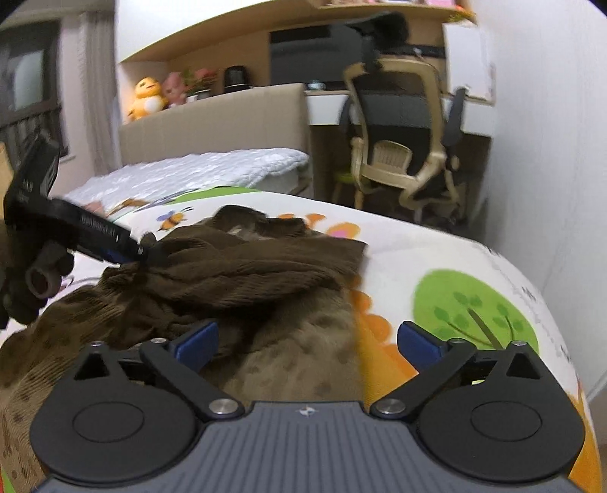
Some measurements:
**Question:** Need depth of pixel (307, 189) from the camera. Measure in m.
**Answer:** Approx. 1.437 metres

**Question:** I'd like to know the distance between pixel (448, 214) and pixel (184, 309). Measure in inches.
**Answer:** Approx. 45.1 inches

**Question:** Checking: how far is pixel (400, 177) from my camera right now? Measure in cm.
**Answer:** Approx. 102.4 centimetres

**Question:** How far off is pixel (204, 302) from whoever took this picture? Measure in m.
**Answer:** Approx. 0.213 metres

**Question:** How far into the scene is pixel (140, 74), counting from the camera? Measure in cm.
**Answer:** Approx. 163.3 centimetres

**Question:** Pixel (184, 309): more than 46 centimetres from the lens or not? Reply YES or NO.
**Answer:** NO

